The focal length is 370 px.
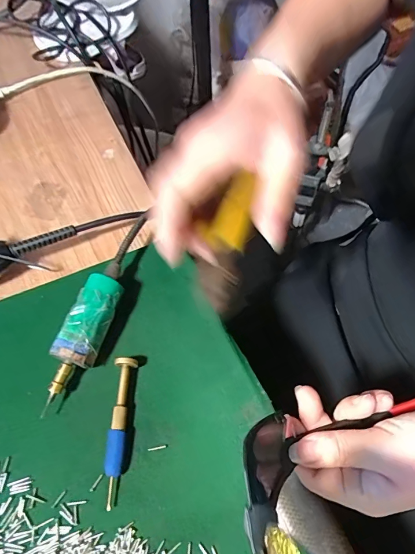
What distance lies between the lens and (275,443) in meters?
0.202

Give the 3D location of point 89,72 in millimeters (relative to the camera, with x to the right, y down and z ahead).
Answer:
(-115, -198, 448)

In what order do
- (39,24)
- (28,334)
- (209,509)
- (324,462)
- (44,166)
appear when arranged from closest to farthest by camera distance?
(324,462) → (209,509) → (28,334) → (44,166) → (39,24)

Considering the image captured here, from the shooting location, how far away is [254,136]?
224 mm

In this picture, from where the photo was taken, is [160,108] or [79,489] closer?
[79,489]

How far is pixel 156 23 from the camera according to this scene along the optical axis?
1203 mm

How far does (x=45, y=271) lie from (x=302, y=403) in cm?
23.0

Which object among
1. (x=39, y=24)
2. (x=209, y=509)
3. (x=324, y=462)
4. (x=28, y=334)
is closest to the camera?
(x=324, y=462)

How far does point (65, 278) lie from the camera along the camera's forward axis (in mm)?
314

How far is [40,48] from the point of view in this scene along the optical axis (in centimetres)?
46.2

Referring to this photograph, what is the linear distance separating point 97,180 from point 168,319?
6.10 inches

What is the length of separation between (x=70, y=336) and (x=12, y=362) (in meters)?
0.063

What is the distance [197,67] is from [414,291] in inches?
38.73

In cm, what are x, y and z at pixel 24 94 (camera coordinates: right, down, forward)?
(-17.4, -16.7, 43.2)

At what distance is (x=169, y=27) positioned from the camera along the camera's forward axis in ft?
4.123

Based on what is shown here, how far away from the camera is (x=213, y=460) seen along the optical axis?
0.231 meters

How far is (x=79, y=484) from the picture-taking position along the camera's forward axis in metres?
0.231

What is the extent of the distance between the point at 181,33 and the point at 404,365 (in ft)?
4.241

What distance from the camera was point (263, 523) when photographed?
0.128 m

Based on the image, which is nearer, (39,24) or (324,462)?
(324,462)

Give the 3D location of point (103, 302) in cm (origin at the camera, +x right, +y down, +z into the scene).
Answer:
(-7.1, 2.2, 27.3)

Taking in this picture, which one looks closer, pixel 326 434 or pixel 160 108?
pixel 326 434

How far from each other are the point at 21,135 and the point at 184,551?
1.261ft
